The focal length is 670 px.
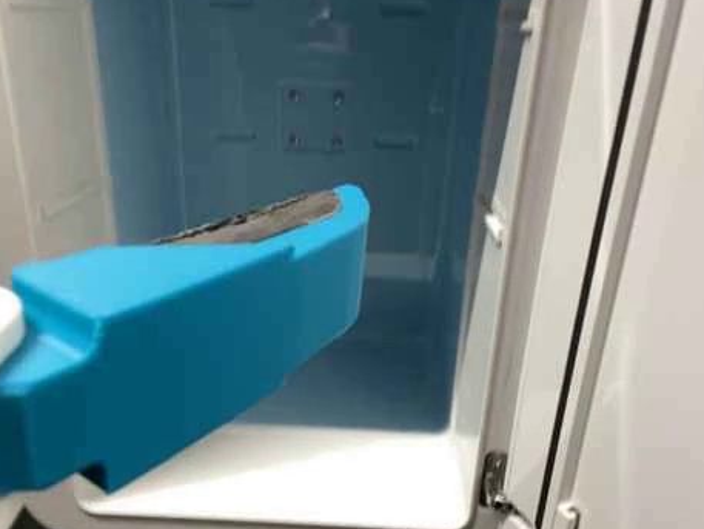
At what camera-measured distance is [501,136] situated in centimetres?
31.4

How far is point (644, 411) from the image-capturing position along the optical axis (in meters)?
0.243

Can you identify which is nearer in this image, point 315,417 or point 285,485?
point 285,485

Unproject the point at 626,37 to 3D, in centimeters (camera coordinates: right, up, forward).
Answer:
(9.3, 7.6, 23.4)

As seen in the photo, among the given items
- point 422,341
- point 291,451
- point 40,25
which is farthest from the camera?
point 422,341

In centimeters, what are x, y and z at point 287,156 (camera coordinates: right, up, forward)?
(-4.6, 7.7, 48.4)

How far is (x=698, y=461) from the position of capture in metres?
0.223

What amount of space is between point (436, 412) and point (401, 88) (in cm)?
22.0

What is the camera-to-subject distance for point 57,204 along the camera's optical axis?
316 mm

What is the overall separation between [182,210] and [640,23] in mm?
347

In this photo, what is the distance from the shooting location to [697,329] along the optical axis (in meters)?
0.220

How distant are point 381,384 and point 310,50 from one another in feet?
0.766

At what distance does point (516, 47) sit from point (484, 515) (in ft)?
0.746

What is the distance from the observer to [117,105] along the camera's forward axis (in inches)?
14.91

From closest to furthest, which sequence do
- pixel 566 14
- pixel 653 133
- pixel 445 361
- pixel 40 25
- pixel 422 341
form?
pixel 653 133 → pixel 566 14 → pixel 40 25 → pixel 445 361 → pixel 422 341

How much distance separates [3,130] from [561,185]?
22.8 cm

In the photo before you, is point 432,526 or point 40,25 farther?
point 432,526

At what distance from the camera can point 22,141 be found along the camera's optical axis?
287 mm

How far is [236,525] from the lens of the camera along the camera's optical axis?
34.7 cm

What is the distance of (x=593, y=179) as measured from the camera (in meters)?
0.251

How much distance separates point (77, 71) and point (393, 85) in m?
0.211

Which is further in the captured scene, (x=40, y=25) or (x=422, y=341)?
(x=422, y=341)

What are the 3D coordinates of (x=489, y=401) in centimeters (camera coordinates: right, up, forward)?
(6.6, -6.6, 31.9)
